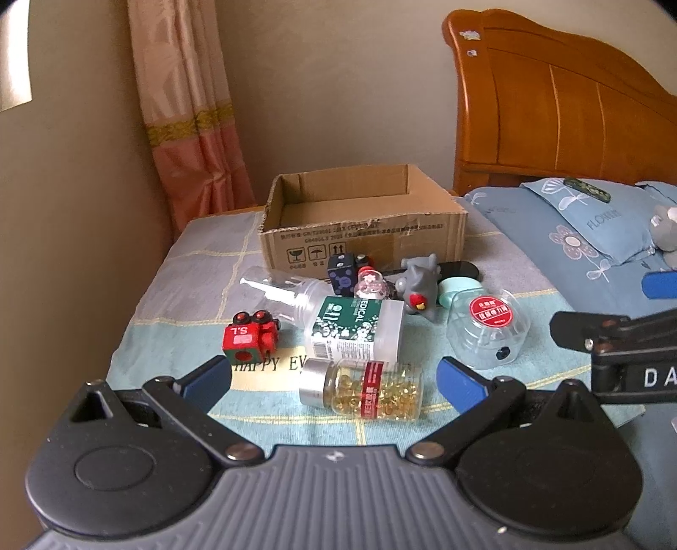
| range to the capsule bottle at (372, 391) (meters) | 0.21 |
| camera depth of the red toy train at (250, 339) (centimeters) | 28 |
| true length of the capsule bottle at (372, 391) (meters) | 0.09 |
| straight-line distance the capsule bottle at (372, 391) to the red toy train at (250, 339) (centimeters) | 13 |
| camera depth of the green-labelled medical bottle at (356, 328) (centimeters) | 26 |
